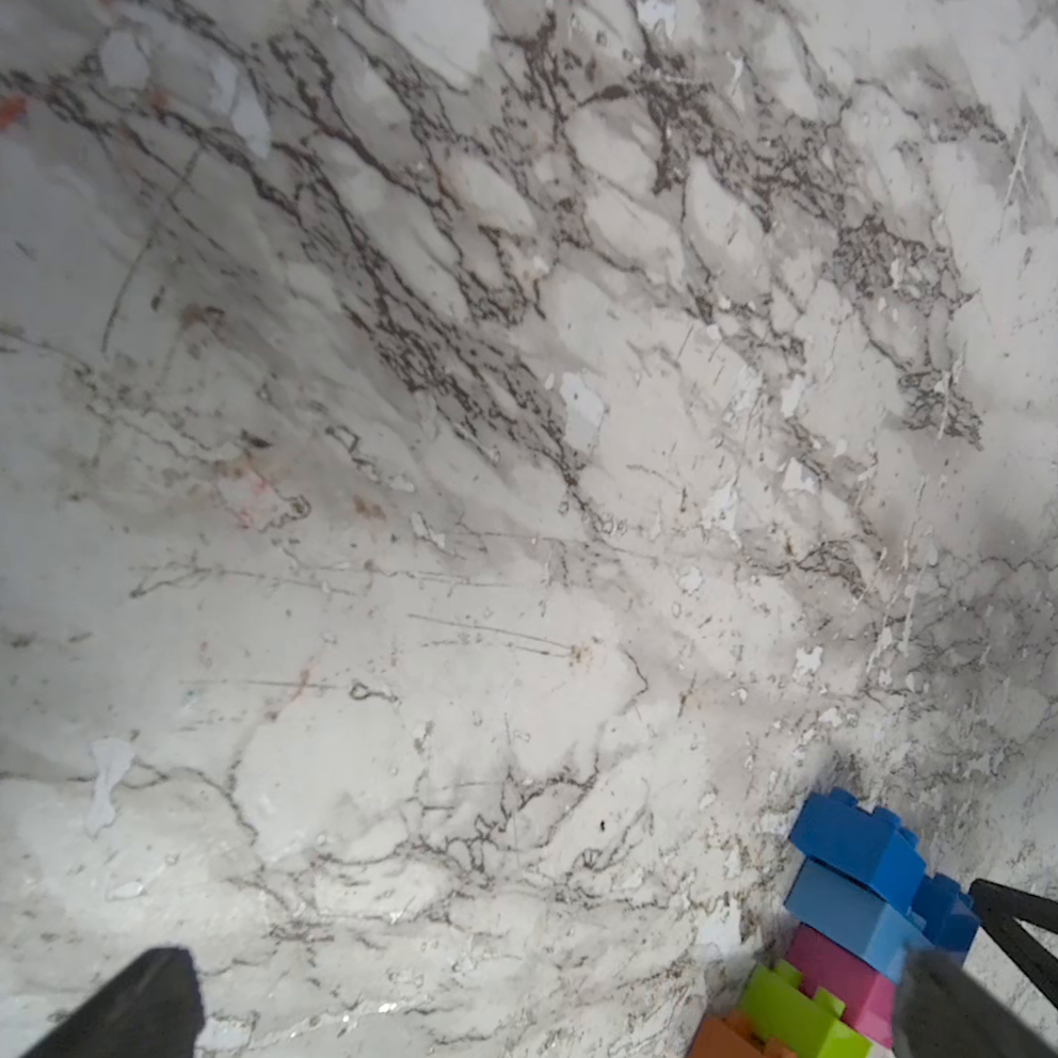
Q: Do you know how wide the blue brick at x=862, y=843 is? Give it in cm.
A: 2.5 centimeters
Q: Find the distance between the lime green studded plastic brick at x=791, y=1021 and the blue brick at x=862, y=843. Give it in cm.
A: 5.9 centimeters
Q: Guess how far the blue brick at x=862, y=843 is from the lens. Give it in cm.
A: 24.1 centimeters
